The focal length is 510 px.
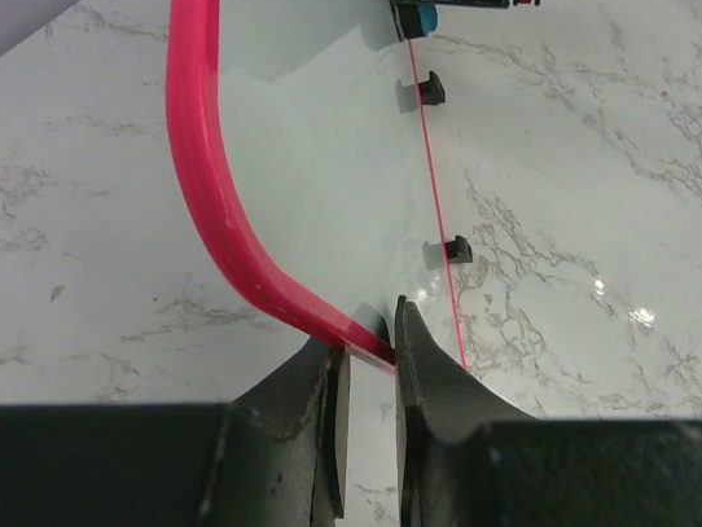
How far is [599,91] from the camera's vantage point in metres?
0.465

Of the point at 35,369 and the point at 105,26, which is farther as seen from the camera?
the point at 105,26

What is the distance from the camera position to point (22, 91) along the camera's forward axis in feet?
1.292

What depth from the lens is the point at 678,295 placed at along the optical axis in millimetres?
392

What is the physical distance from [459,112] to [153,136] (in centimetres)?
25.1

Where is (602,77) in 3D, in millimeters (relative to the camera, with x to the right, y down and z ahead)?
(243, -180, 472)

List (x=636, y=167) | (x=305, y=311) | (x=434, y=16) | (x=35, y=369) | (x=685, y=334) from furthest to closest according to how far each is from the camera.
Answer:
(x=636, y=167), (x=685, y=334), (x=434, y=16), (x=35, y=369), (x=305, y=311)

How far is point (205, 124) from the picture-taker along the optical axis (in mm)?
68

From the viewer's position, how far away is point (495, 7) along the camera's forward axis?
306mm

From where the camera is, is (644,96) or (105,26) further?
(644,96)

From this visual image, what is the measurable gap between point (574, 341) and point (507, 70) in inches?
10.05

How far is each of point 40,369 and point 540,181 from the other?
38.8 centimetres

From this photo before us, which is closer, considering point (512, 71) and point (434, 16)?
point (434, 16)

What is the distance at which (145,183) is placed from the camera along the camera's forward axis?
37.7cm

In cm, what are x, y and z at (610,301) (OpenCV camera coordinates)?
(20.2, 2.9, 38.3)

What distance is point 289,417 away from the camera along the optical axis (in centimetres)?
7.6

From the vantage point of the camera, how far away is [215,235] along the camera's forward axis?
0.072 meters

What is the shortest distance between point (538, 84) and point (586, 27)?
0.105 m

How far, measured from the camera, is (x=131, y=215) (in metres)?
0.366

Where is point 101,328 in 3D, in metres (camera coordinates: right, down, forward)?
(-0.161, 0.042, 0.335)

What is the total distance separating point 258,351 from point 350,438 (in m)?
0.082

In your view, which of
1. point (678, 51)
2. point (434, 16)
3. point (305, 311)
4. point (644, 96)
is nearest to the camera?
point (305, 311)

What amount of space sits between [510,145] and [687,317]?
198mm
